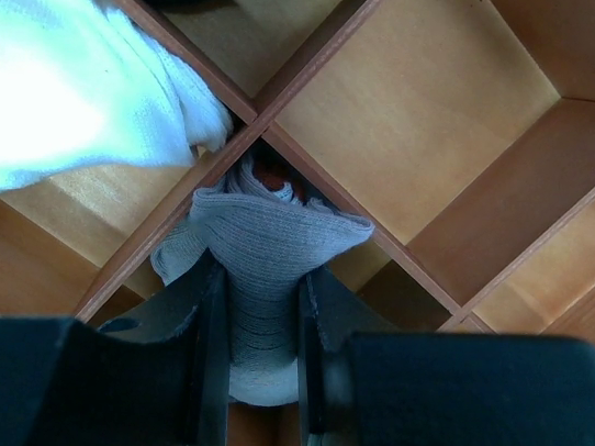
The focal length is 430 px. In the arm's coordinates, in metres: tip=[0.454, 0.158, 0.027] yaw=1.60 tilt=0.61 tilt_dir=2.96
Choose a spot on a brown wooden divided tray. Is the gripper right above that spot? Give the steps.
Brown wooden divided tray: pixel (448, 86)
Spot straight below the gripper: (270, 247)
Error right in the picture ≈ 0.063 m
Error up in the picture ≈ 0.054 m
Picture right, in the arm's axes = (cos(yaw), sin(yaw)) = (cos(1.60), sin(1.60)) = (-0.029, 1.000)
Picture up, in the arm's axes = (-sin(yaw), cos(yaw)) = (-1.000, -0.029)
Move = error right × picture right + error up × picture up = 0.063 × (-0.029, 1.000) + 0.054 × (-1.000, -0.029) = (-0.056, 0.061) m
Target = tip + move = (0.454, 0.158) + (-0.056, 0.061) = (0.398, 0.219) m
Length of the move = √((-0.056)² + 0.061²) = 0.083 m
Lined up (within 0.02 m)? 0.083 ≥ 0.02, so no
